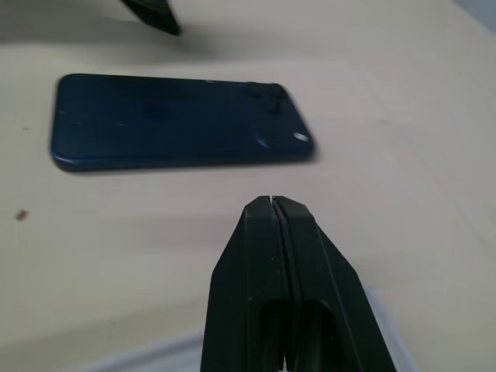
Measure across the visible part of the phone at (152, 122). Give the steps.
Actual size ≈ 16.1 cm
Edge pixels: (53, 122), (303, 122)
Apparent size = 303 - 53 = 250 px
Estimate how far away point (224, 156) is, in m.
0.19
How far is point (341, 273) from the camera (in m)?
0.06
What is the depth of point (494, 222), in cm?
23.4
